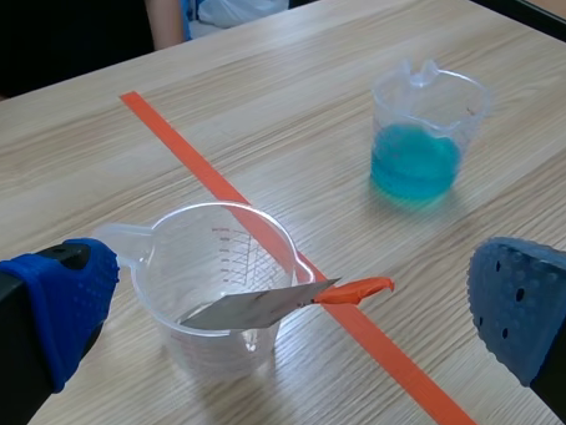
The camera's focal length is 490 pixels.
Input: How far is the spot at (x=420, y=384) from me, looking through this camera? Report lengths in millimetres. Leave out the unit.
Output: 323
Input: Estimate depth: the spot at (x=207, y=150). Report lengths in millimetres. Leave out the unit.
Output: 471
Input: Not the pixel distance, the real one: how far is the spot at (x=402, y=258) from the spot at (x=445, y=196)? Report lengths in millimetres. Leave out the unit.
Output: 91
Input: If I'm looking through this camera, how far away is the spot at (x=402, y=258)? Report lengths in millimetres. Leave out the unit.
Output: 396
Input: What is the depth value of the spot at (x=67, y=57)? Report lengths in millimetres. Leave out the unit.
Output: 642
